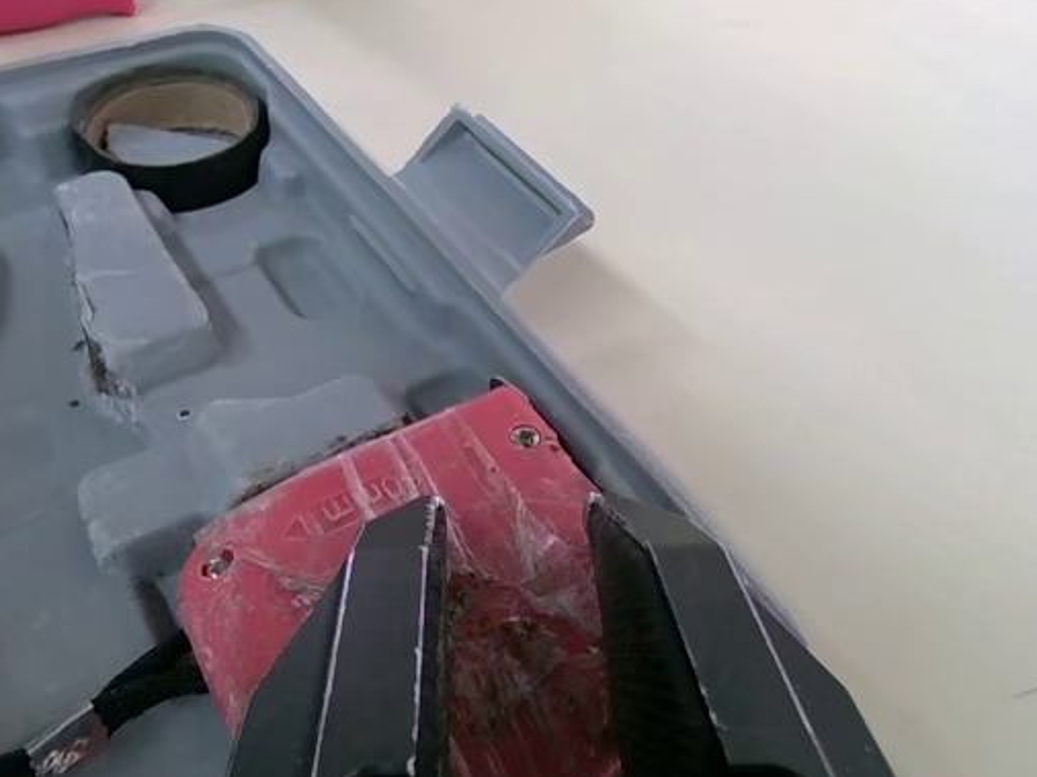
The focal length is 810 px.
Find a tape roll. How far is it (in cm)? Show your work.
Position in the image: (181, 130)
Opposite edges: (74, 139), (267, 139)
Size in pixels = 267 - 74 = 193 px
True size ≈ 4.1 cm
Distance = focal length × true size / size in pixels = 810 × 4.1 / 193 = 17.2 cm
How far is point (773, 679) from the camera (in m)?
0.06
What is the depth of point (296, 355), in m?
0.15
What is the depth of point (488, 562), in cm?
10.8
